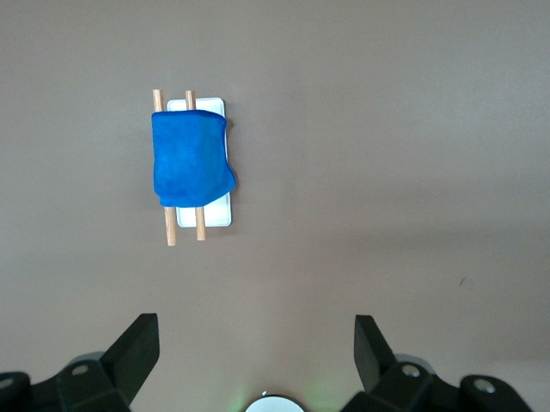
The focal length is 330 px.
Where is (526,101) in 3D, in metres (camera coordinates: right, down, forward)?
(0.440, -0.191, 0.584)

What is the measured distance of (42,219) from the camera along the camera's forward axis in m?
0.68

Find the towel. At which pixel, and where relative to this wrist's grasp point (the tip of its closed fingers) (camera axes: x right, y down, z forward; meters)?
(191, 160), offset (-0.125, -0.138, 0.355)

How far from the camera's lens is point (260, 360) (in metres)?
0.70

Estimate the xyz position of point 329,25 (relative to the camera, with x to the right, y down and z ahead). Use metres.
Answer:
(0.092, -0.326, 0.584)

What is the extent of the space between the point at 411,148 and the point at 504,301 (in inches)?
14.03

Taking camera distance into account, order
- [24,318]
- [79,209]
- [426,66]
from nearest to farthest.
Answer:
[426,66] < [79,209] < [24,318]

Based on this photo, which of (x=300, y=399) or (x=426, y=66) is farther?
(x=300, y=399)

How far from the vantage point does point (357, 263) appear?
65.4 centimetres

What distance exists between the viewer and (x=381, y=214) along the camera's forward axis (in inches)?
24.96

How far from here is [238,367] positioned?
0.71 meters

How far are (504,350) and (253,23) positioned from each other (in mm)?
797

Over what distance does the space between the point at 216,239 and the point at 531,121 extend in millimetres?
618

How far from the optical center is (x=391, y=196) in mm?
627

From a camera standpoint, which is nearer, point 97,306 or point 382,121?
point 382,121

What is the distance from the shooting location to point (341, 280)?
0.66 m

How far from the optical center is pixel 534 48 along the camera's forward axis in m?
0.57

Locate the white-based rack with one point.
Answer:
(207, 217)

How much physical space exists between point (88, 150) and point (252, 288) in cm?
42.4
